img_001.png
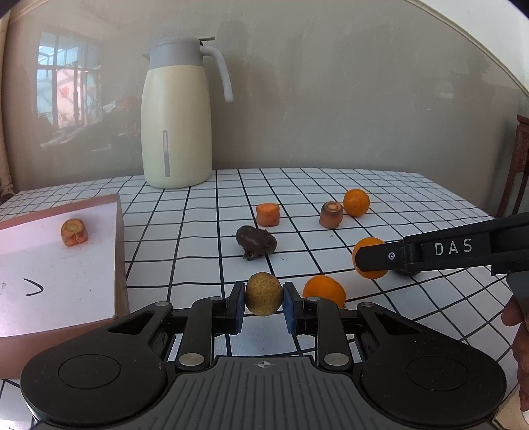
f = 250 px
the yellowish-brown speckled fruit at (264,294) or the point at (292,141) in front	the yellowish-brown speckled fruit at (264,294)
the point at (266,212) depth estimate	295 mm
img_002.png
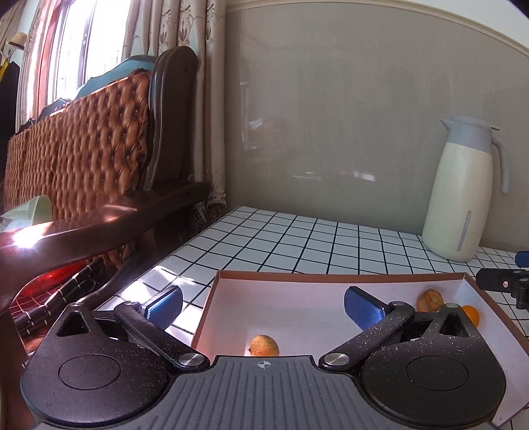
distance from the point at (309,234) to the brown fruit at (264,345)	300 mm
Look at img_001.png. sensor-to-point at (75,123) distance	418 mm
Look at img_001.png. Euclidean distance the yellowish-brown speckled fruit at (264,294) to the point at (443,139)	811 mm
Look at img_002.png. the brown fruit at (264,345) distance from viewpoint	190 mm
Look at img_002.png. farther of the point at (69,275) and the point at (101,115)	the point at (101,115)
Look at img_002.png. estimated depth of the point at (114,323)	78 mm
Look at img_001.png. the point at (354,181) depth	492 mm
